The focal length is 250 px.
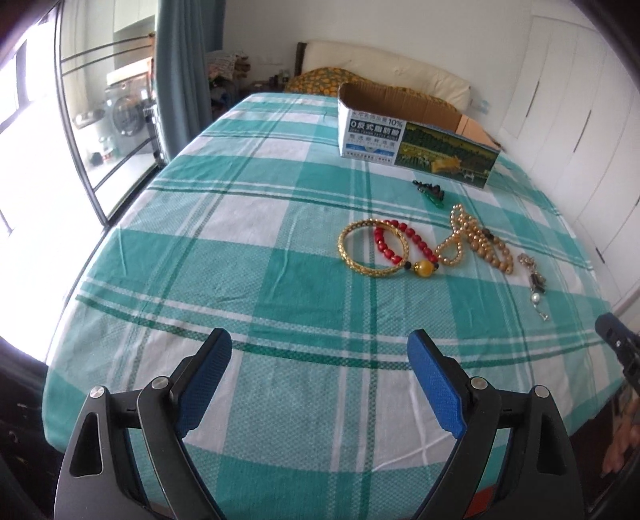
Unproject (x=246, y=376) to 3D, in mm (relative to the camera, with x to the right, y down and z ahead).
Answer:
(-47, 74, 147)

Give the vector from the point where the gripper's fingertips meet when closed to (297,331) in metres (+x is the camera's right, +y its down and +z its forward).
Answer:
(-0.015, 0.013, 0.043)

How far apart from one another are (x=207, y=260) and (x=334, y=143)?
30.1cm

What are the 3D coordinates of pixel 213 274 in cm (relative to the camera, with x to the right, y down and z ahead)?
(-8.8, 0.8, 19.5)

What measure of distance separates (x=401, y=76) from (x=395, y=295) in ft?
7.76

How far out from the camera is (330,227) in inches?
9.76

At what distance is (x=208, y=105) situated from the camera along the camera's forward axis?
1461 mm

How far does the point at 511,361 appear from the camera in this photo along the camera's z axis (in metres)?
0.17

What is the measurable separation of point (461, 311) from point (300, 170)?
0.26 meters

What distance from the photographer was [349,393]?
0.15 metres

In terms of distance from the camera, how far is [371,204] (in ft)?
0.93

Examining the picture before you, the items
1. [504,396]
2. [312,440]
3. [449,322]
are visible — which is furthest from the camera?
[449,322]

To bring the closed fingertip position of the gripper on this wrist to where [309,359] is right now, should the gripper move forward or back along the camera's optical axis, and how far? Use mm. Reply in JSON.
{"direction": "forward", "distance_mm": 30}

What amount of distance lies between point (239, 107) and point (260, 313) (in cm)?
56.6

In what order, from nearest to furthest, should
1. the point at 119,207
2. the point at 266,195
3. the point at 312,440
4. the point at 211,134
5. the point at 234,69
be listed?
the point at 312,440 < the point at 266,195 < the point at 211,134 < the point at 119,207 < the point at 234,69

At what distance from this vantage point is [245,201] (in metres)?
0.26

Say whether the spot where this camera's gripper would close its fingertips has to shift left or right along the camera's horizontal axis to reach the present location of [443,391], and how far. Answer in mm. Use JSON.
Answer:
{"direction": "right", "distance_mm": 45}

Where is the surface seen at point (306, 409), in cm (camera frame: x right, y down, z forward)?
(-0.7, 9.2, 13.8)

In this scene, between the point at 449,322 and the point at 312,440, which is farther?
the point at 449,322

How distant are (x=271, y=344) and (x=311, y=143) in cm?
33.0

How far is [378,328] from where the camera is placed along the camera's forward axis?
0.18m

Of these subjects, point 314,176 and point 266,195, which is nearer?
point 266,195

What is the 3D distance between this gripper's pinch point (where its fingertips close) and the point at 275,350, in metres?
0.05

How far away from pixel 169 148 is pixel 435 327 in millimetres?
1880

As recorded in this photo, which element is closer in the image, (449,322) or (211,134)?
(449,322)

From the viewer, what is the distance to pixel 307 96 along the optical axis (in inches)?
24.82

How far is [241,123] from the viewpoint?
1.378 feet
